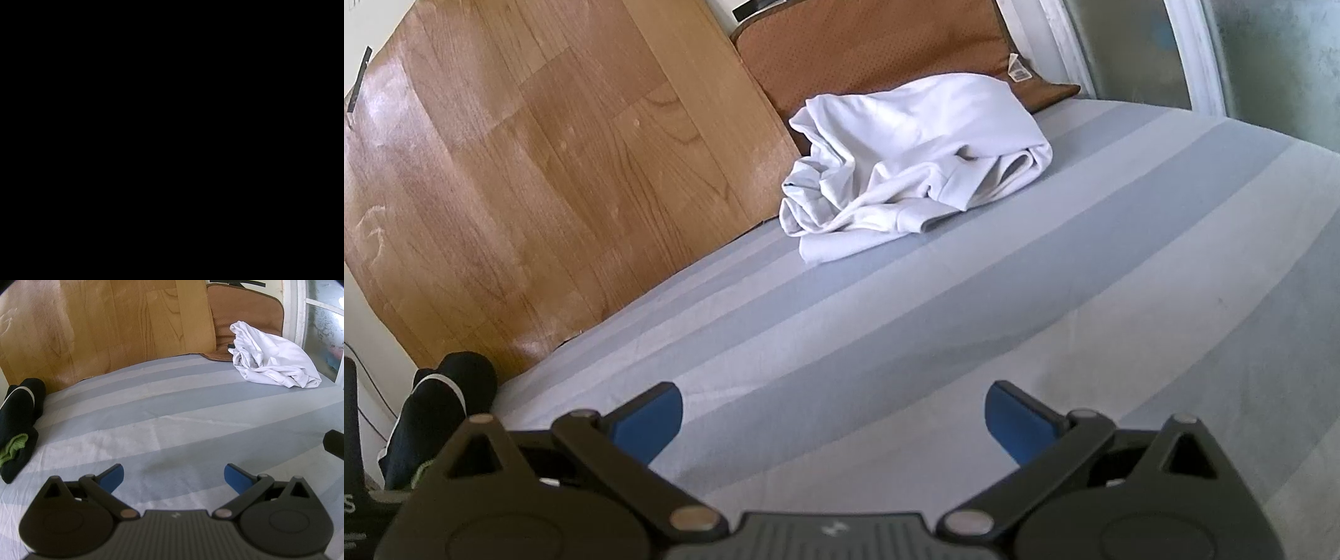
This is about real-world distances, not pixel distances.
Input: Kindly provide the distance between the spot at pixel (238, 413) and the spot at pixel (245, 510).
Output: 17.7 cm.
Input: Kindly provide the distance between the crumpled white garment at pixel (273, 359) and the striped grey bed sheet at pixel (161, 413).
Output: 25.0 cm.
Input: Kindly provide the distance between the spot at pixel (145, 340) and the spot at pixel (205, 342).
Output: 17.6 cm.
Input: Kindly provide the distance between the spot at pixel (140, 344) and the spot at pixel (249, 419).
Output: 36.7 cm.
Input: How far is the spot at pixel (145, 340) from me, looking through this camera?
Output: 40.6 cm.
Input: Does the camera see the crumpled white garment at pixel (273, 359) from a shorter distance than the spot at pixel (238, 413)?
Output: No.
Input: Estimate how far from the lens the striped grey bed sheet at pixel (161, 413) is.
Output: 23.7 cm.
Input: What's the range from the camera to the spot at pixel (140, 344)?
Output: 41.0 cm.
